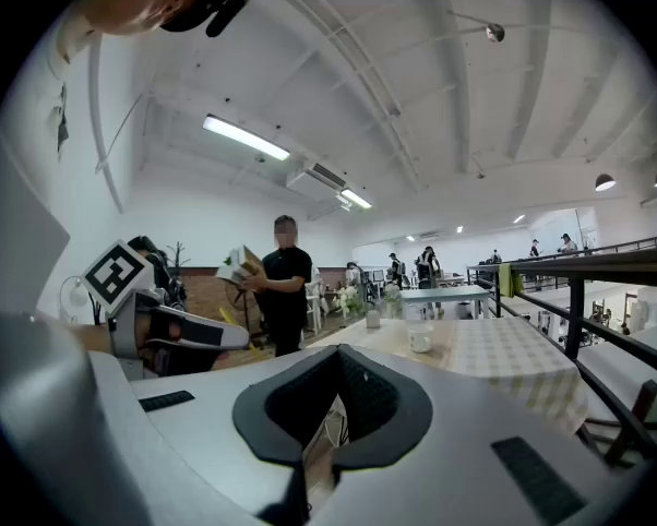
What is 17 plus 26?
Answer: 17 plus 26 is 43.
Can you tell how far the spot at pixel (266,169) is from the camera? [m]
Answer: 2.81
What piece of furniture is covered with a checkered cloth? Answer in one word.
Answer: Table
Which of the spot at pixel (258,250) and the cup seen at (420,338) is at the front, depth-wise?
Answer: cup seen at (420,338)
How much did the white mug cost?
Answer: The photo can't show how much the mug cost, so I can't tell.
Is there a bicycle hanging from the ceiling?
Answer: No, there is no bicycle hanging from the ceiling.
